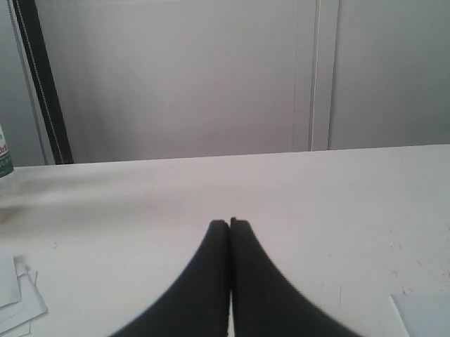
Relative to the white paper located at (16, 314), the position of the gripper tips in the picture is higher.
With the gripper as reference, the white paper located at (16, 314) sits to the left.
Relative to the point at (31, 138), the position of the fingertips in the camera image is lower.
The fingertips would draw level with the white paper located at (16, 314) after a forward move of 18.6 centimeters.
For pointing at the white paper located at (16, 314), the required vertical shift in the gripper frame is down.
